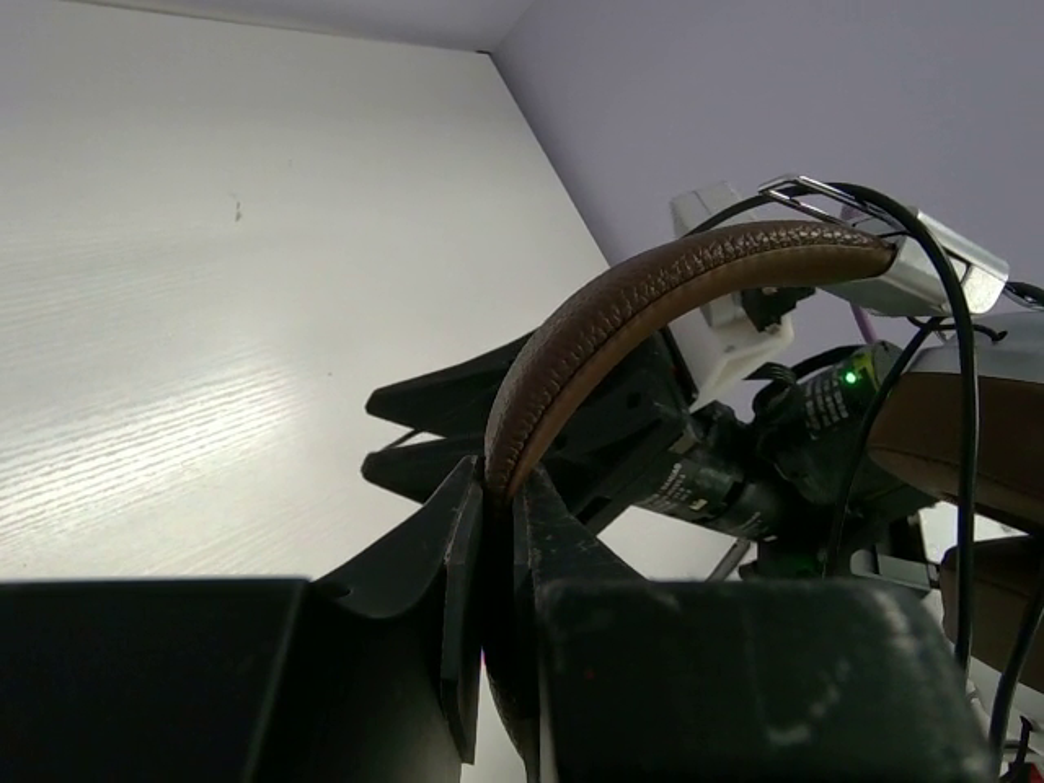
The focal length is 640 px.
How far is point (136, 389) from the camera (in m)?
0.401
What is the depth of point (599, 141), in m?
0.805
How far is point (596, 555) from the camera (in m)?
0.088
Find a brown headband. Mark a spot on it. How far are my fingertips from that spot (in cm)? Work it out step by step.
Where the fingertips would meet: at (501, 470), depth ≈ 14.9 cm
Brown headband: at (637, 297), depth ≈ 12.5 cm
Forward = object depth − fingertip depth = 12.5 − 14.9 = -2.4 cm
Right of the fingertips ≈ 2.7 cm
Down from the fingertips ≈ -3.6 cm
Distance = √(forward² + right² + down²) = √((-2.4)² + 2.7² + (-3.6)²) = 5.1 cm
